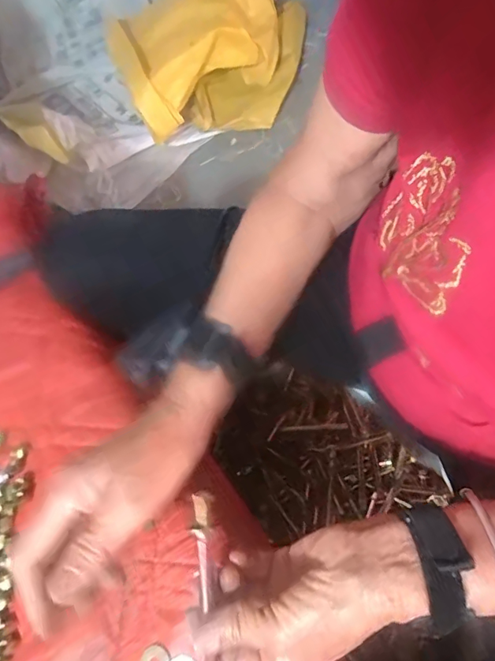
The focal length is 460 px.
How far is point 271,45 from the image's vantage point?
3.367 feet

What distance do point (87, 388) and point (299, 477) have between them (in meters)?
0.359

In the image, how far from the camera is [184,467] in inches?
11.20

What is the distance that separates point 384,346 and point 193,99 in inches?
36.84

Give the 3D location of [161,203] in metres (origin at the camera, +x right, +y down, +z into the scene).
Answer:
(-0.196, -0.292, 1.055)

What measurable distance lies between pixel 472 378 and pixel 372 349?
9.4cm

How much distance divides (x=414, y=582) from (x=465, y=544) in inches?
1.54

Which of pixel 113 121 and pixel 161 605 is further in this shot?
pixel 113 121

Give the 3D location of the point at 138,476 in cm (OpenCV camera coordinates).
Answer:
(-6.1, 8.2, 27.5)

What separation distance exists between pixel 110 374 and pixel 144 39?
34.41 inches

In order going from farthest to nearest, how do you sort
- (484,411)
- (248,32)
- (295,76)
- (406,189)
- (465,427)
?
(295,76)
(248,32)
(465,427)
(484,411)
(406,189)

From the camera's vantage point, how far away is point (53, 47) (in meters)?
1.239

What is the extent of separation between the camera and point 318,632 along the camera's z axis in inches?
10.72

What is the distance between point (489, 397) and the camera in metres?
0.298

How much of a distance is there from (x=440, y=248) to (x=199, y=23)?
3.251 feet

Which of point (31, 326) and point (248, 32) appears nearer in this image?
point (31, 326)

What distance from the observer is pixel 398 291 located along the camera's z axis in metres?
0.315

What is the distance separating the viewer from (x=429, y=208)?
10.62 inches

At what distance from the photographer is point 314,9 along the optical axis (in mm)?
1239

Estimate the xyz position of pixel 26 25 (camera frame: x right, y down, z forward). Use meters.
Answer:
(-0.639, -0.886, 1.326)

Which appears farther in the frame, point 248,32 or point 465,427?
point 248,32

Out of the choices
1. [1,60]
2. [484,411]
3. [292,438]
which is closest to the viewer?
[484,411]

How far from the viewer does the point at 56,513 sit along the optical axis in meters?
0.272
